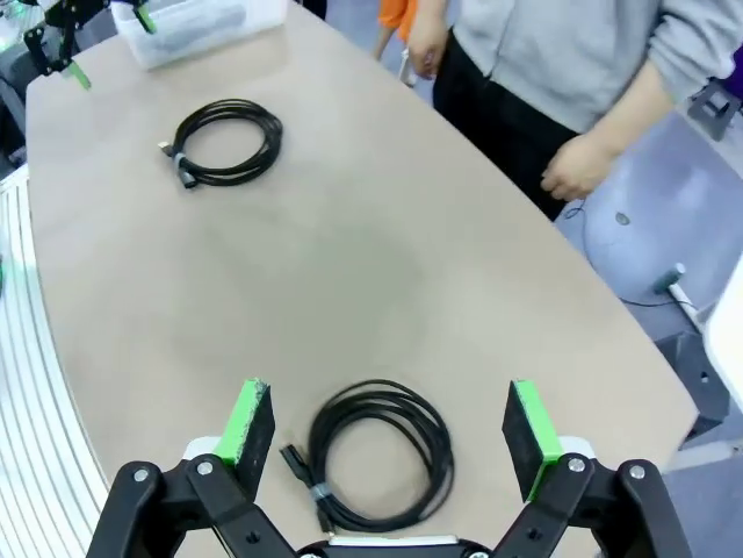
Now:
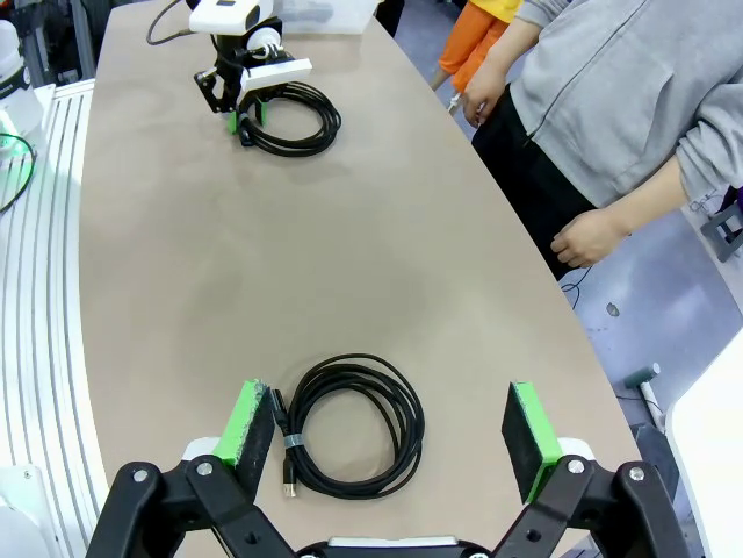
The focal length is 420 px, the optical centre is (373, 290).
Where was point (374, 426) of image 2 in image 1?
[399, 449]
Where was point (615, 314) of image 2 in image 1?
[626, 222]
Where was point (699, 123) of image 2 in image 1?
[666, 18]
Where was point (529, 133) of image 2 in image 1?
[487, 73]
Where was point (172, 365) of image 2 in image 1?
[182, 444]
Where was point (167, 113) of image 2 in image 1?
[105, 177]
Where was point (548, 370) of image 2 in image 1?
[571, 331]
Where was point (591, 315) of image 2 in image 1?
[602, 227]
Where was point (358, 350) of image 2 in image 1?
[367, 377]
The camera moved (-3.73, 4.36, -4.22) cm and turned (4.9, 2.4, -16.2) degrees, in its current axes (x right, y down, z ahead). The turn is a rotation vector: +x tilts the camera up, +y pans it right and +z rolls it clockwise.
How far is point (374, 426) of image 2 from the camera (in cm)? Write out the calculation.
Same point in image 1: (399, 449)
Lens distortion: too large to triangulate
Depth ≈ 40.4 cm
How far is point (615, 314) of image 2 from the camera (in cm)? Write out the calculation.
Same point in image 1: (626, 222)
Lens distortion: too large to triangulate
Depth ≈ 179.4 cm
